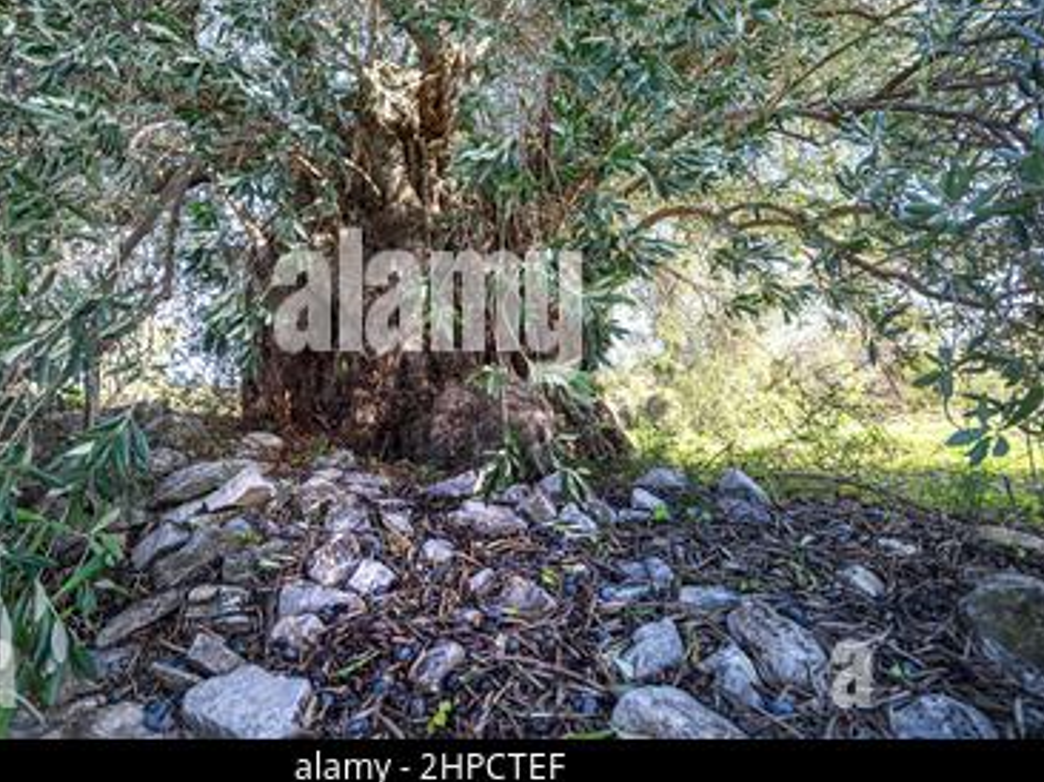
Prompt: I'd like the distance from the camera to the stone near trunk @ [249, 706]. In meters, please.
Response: 1.473 m

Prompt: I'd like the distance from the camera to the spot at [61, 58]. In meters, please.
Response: 1.799 m

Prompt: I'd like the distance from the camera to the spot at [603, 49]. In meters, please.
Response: 1.870 m

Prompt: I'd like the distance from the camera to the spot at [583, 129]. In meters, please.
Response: 2.128 m

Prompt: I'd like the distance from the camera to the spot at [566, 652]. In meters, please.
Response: 1.644 m

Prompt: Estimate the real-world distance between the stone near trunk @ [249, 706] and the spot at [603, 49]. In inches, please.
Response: 66.8 in

